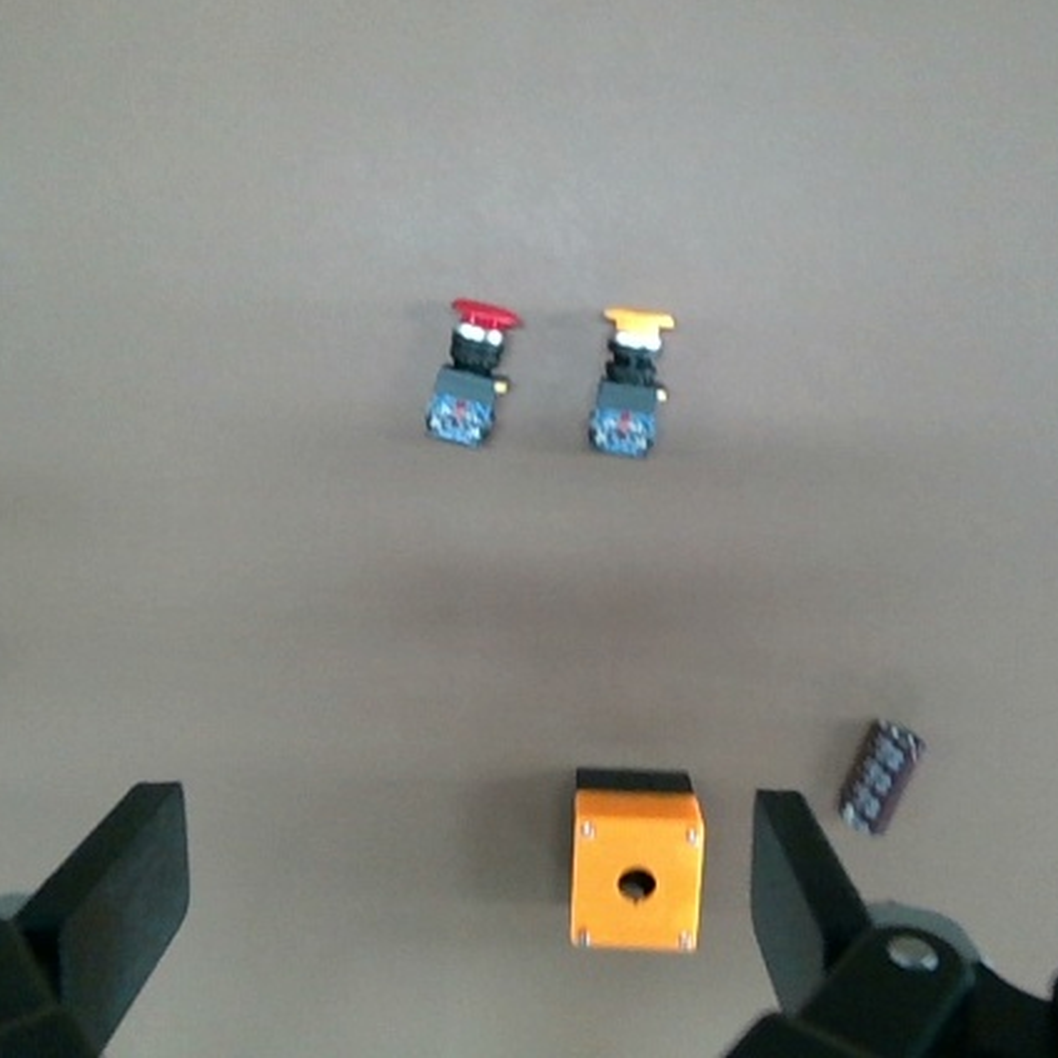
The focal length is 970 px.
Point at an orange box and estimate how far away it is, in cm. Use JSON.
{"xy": [640, 832], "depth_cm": 53.9}
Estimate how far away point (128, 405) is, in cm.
57.1
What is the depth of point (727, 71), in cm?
53.2
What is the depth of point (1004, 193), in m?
0.538
